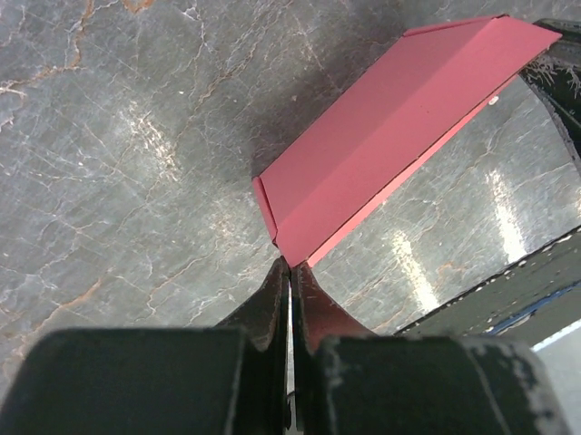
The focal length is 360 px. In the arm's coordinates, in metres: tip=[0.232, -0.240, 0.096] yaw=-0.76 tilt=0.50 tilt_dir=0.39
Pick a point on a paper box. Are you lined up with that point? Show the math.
Paper box: at (442, 72)
Where the gripper would land: (261, 195)
Gap right in the image ≈ 0.066 m
Gap up in the image ≈ 0.075 m
Image right, in the arm's axes = (cos(yaw), sin(yaw)) = (cos(-0.76), sin(-0.76)) = (0.725, -0.689)
Image up, in the arm's axes = (-sin(yaw), cos(yaw)) = (0.689, 0.725)
Move = gap right × image right + gap up × image up = 0.066 × (0.725, -0.689) + 0.075 × (0.689, 0.725) = (0.100, 0.009) m
Goal = tip + move = (0.232, -0.240) + (0.100, 0.009) = (0.332, -0.231) m
Distance to move = √(0.100² + 0.009²) = 0.100 m
Lined up (within 0.02 m)? 0.100 ≥ 0.02, so no
